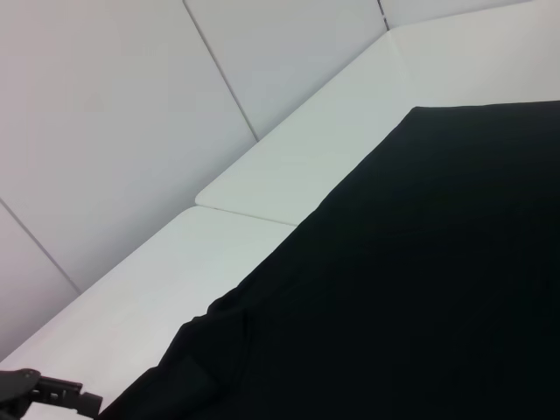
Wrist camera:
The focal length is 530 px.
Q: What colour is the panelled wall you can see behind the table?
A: The panelled wall is white or pale grey.
Q: is the camera less than 70 cm away from the spot at (420, 290)
Yes or no?
A: Yes.
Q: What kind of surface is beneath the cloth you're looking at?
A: A smooth white tabletop
Q: Estimate the camera's range to pixel (47, 341). Reply in plain English.
A: It's 69.7 cm away.
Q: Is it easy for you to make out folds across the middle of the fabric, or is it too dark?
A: Too dark, with little detail visible
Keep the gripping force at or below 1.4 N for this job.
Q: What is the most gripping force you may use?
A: 1.4 N
Q: What's the z-distance of pixel (523, 121) from the camera? Reply in plain English.
A: Looks like 59.9 cm.
